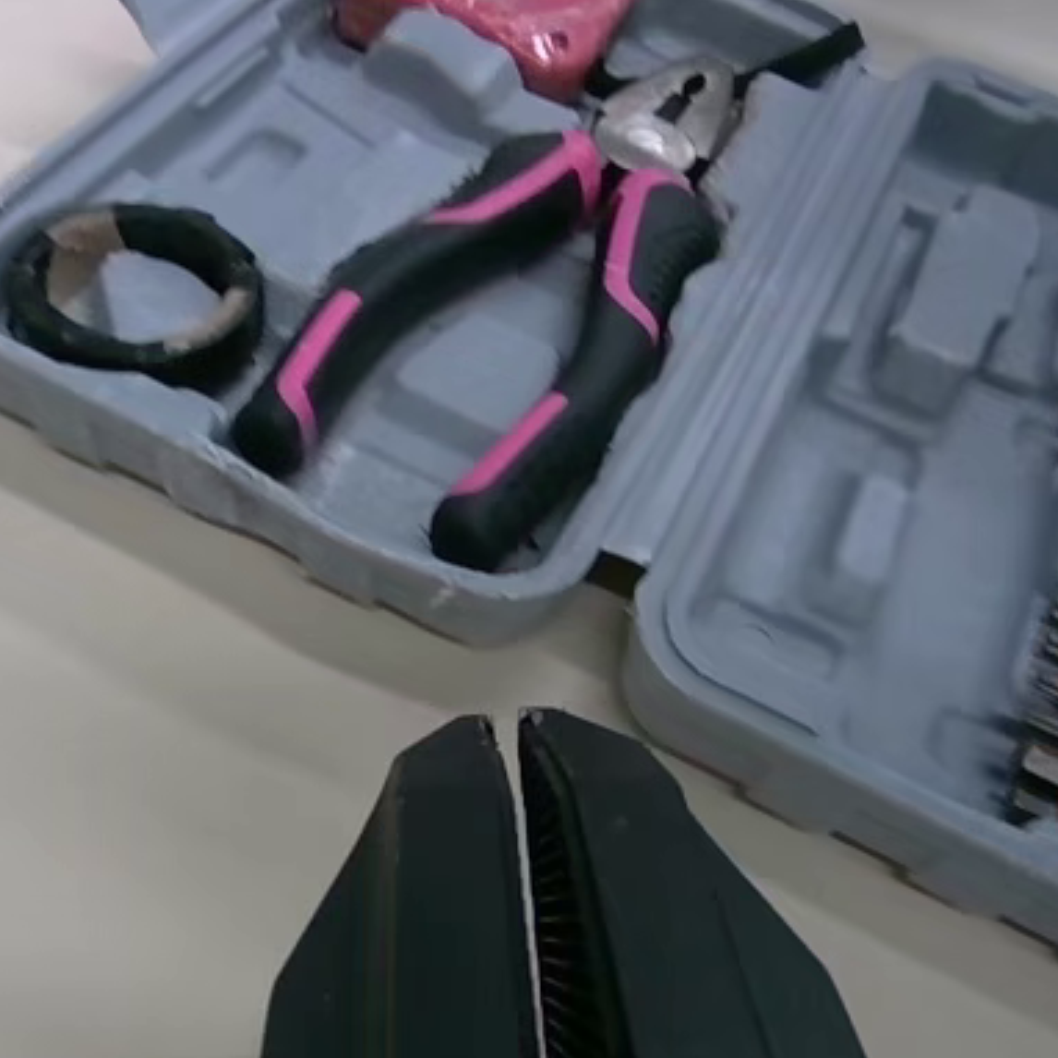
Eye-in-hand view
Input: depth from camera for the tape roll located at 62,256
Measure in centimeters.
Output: Approximately 18.9 centimeters.
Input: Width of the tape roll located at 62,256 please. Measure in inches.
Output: Approximately 1.7 inches.
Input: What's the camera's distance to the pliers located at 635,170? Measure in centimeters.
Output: Approximately 21.4 centimeters.
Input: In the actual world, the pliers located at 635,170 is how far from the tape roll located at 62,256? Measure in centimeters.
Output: Approximately 11.0 centimeters.
